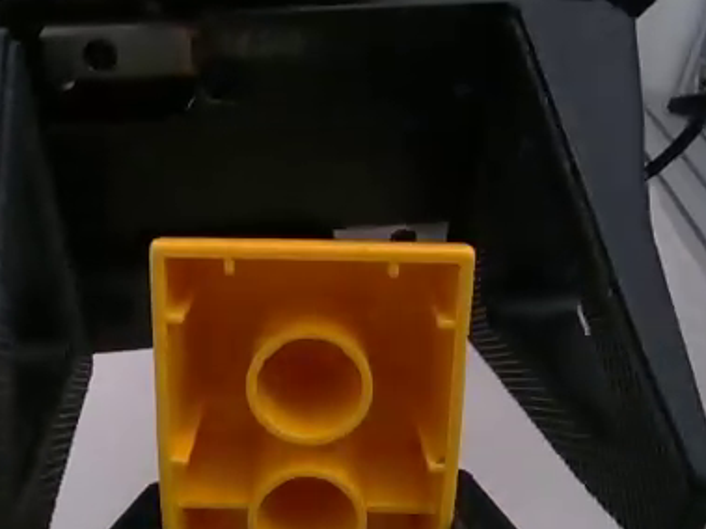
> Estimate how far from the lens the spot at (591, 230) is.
Approximately 9.5 cm
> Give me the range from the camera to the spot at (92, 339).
Approximately 14.1 cm
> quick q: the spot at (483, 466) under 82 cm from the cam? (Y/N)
Y
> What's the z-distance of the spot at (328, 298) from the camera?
Approximately 8.0 cm
